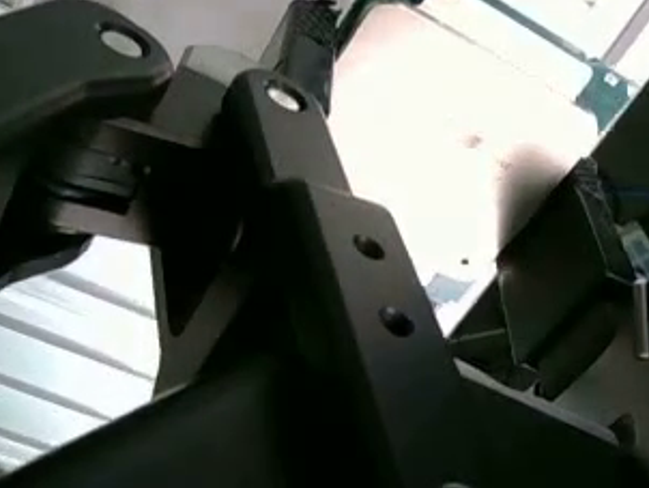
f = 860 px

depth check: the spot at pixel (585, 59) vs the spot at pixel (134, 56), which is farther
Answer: The spot at pixel (585, 59)
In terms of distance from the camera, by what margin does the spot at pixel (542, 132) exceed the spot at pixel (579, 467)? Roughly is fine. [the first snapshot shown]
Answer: Around 5 centimeters
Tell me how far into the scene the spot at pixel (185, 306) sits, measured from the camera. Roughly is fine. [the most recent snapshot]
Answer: Around 11 centimeters
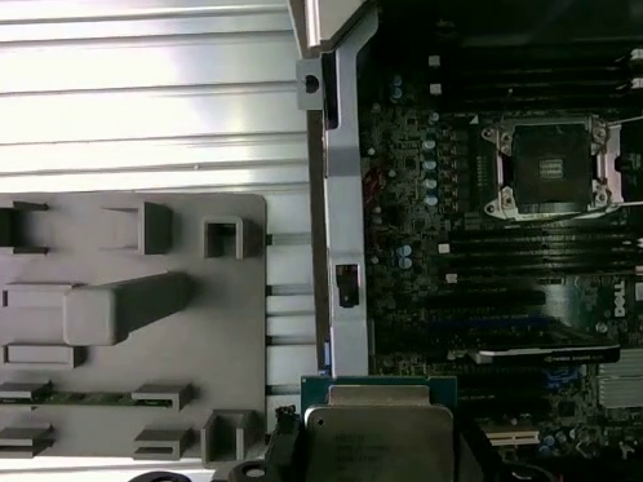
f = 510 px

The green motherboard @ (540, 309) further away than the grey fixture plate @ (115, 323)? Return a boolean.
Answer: True
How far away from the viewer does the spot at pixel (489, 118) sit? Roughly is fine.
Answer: Around 38 centimeters
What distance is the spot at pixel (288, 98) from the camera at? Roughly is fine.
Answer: Around 40 centimeters
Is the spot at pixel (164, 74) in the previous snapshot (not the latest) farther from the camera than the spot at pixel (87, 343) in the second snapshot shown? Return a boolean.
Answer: False
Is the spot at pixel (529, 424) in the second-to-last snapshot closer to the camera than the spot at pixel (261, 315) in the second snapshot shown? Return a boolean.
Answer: True
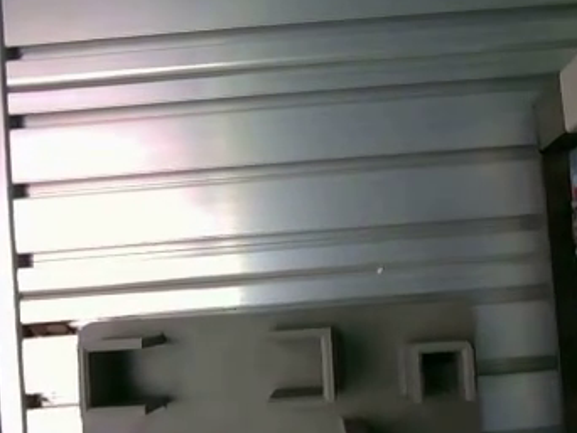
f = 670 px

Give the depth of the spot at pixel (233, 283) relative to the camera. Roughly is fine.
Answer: Around 37 centimeters
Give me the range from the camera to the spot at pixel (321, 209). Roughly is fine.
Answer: Around 38 centimeters
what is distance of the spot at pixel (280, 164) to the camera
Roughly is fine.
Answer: Around 38 centimeters
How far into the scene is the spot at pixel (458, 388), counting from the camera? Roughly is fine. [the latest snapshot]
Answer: Around 34 centimeters
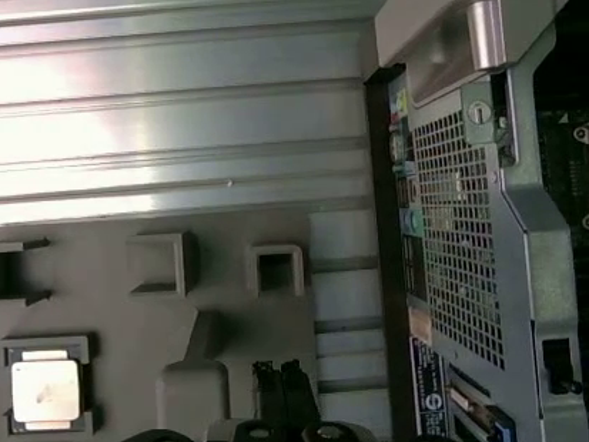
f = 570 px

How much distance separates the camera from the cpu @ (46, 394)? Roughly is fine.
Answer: Around 34 centimeters
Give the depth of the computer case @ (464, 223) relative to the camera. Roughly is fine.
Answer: Around 27 centimeters
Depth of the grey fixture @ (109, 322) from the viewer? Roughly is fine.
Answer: Around 36 centimeters
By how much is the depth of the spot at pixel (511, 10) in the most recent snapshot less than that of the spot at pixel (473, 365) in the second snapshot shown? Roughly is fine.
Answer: 16 centimeters
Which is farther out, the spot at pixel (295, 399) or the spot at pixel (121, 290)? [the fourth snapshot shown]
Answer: The spot at pixel (121, 290)
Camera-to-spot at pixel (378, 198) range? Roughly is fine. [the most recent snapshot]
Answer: Around 36 centimeters
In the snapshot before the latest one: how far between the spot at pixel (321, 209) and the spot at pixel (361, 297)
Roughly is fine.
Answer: Around 5 centimeters
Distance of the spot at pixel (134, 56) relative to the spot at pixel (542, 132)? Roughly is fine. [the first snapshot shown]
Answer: Around 7 centimeters
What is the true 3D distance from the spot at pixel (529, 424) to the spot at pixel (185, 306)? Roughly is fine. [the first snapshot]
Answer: Around 4 centimeters
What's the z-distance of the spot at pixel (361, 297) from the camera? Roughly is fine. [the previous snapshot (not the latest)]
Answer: Around 37 centimeters
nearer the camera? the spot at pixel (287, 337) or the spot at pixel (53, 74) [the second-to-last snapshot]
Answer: The spot at pixel (287, 337)
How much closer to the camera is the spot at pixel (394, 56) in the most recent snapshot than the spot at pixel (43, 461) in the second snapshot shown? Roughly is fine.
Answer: 11 centimeters
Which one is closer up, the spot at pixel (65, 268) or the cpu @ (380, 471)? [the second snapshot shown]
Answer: The cpu @ (380, 471)
